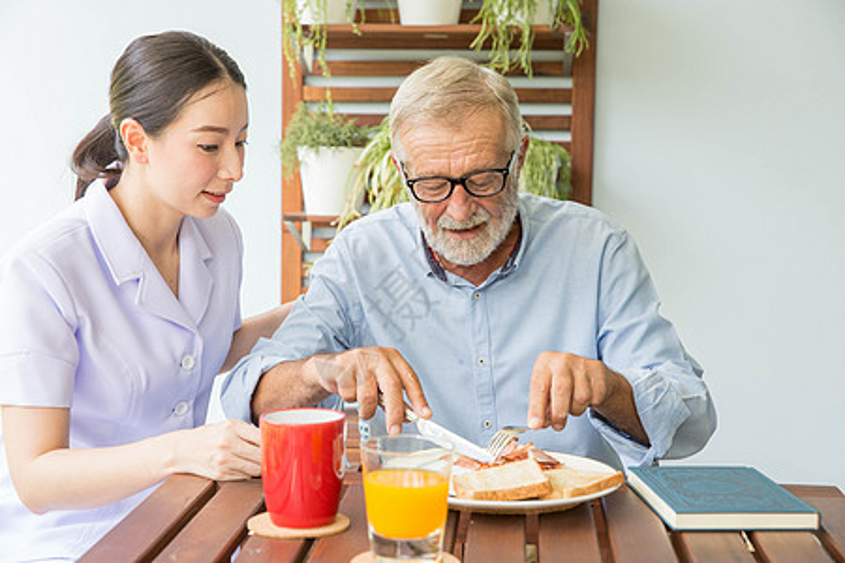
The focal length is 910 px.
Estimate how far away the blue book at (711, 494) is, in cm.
116.4
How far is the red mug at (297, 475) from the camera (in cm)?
109.1
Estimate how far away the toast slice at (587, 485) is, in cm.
119.3
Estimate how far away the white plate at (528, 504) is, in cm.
112.1
